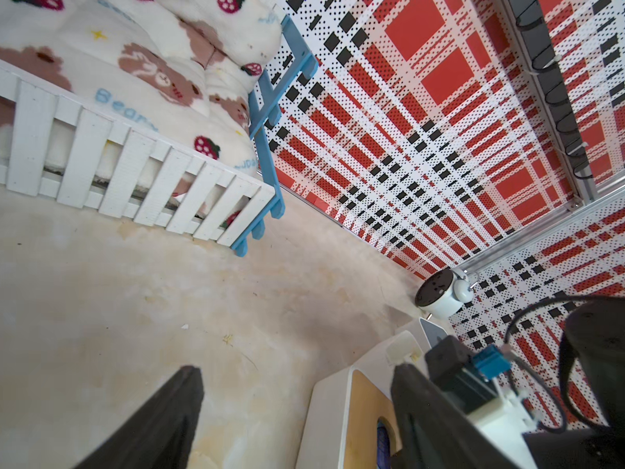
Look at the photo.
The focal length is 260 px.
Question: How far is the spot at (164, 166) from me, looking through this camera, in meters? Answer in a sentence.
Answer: From where the picture was taken, the spot at (164, 166) is about 0.230 meters away.

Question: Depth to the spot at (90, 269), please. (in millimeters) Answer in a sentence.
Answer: The camera is separated from the spot at (90, 269) by 216 millimeters.

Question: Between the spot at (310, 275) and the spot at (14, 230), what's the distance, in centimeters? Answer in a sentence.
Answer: As the crow flies, the spot at (310, 275) to the spot at (14, 230) is 35.3 centimeters.

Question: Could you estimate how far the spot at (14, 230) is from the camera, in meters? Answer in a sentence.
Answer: The estimated depth of the spot at (14, 230) from the camera is 0.192 meters.

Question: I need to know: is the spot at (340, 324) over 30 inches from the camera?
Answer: no

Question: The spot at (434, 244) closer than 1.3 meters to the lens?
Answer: yes

